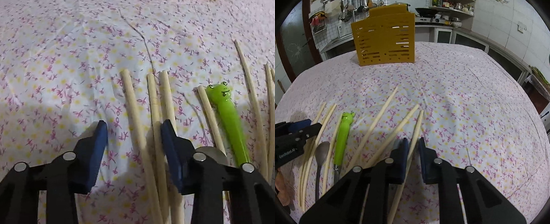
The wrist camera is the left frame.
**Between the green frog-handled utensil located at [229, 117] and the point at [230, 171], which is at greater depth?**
The green frog-handled utensil located at [229, 117]

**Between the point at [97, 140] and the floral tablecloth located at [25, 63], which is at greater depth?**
The floral tablecloth located at [25, 63]

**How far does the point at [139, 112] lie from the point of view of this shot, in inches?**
Around 5.2 inches

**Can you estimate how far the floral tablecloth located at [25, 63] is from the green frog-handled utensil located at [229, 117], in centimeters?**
Around 20.1 centimeters

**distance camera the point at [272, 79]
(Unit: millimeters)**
Around 160 millimeters

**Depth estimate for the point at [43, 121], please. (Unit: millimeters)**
Around 122 millimeters

